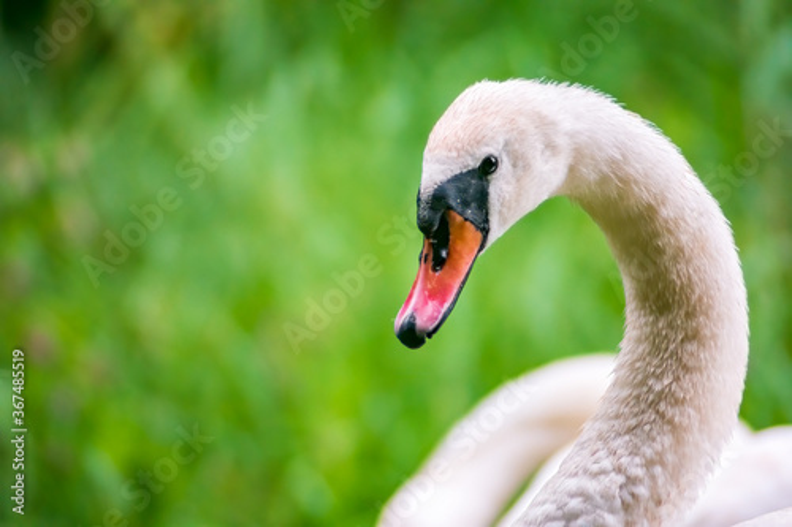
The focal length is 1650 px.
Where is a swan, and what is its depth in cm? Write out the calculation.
Position in the image: (654, 269)
Edges: (502, 83), (696, 497)
Size in the image = √((696 - 502)² + (497 - 83)²) = 457 px
Actual size ≈ 25.0 cm
Depth = focal length · actual size / size in the image = 1650 · 25.0 / 457 = 90.3 cm
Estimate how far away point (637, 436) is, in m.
0.92
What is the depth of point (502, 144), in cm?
86.0
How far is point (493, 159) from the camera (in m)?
0.86
